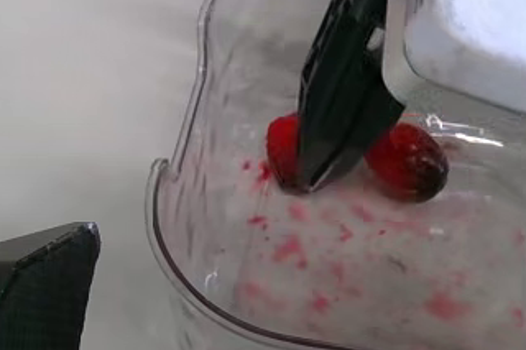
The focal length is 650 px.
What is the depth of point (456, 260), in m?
0.24
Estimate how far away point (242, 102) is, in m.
0.28
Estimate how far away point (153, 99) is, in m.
0.28
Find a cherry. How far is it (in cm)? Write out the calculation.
Pixel: (406, 158)
Opposite edges: (384, 190), (434, 140)
Apparent size = sqrt((434 - 384)^2 + (190 - 140)^2) = 71 px
True size: about 2.7 cm
Depth = focal length * true size / apparent size = 650 * 2.7 / 71 = 24.7 cm
